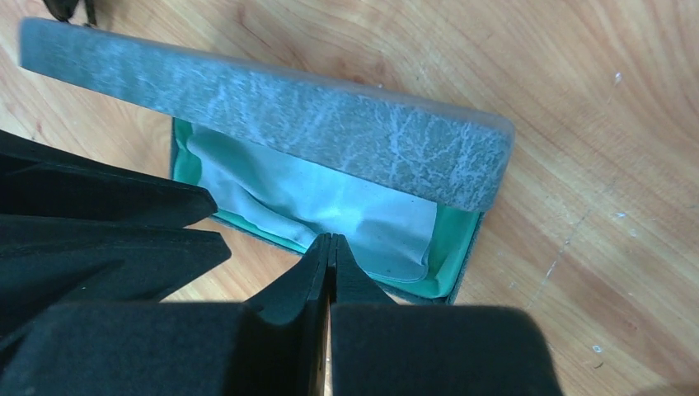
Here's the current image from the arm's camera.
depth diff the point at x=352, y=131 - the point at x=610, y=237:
-6 cm
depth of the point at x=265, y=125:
8 cm
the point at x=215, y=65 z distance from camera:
9 cm
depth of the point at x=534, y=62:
13 cm
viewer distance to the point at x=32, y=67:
11 cm
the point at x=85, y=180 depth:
12 cm
